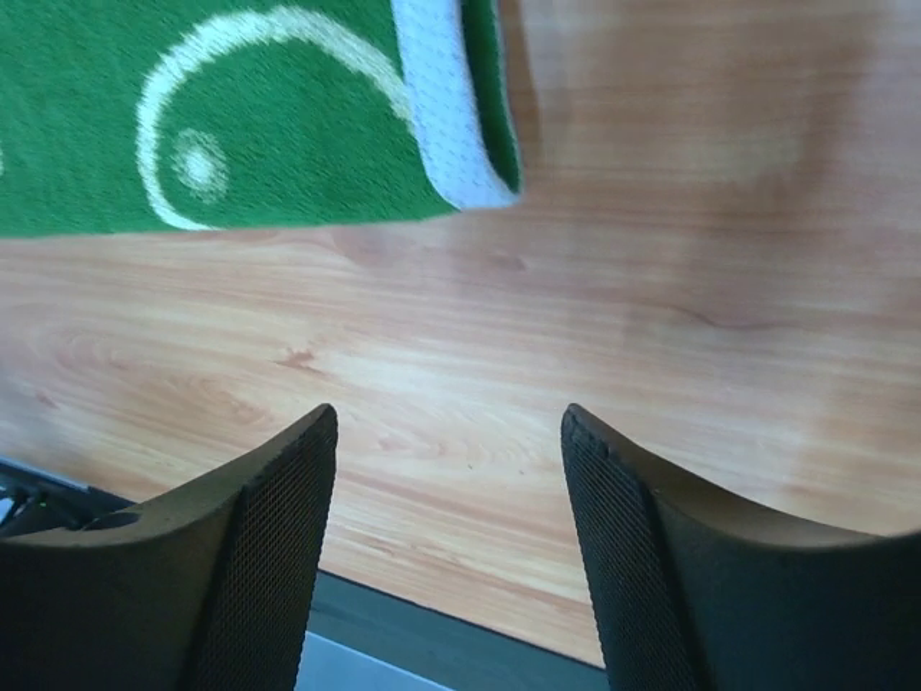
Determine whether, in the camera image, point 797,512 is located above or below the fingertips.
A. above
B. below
B
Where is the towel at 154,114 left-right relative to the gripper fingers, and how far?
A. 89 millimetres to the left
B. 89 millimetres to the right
A
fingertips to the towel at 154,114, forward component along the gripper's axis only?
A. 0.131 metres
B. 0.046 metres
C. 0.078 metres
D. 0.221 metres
C
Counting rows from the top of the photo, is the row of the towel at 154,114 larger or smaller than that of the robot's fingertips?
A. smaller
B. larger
A
